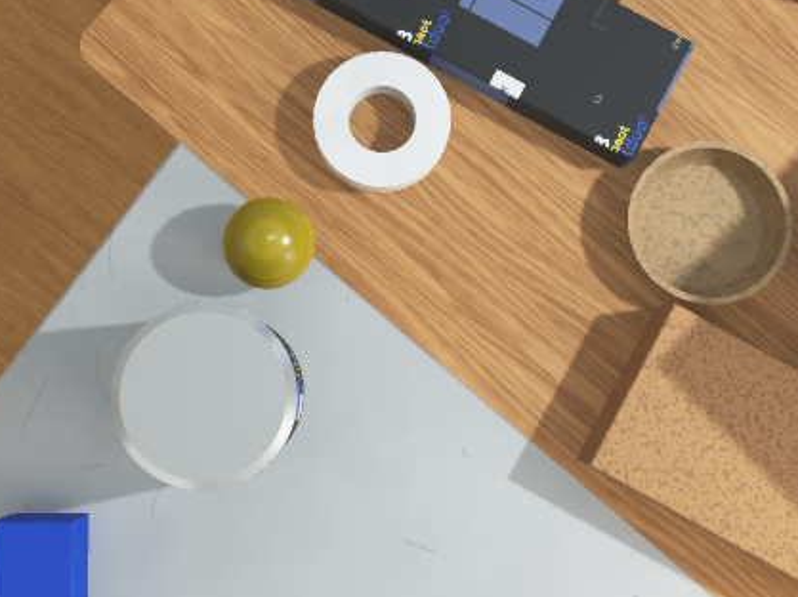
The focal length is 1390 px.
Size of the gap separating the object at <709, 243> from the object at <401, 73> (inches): 3.5
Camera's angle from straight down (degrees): 4
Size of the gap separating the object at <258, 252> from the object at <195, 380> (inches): 0.5
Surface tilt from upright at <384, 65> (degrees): 90
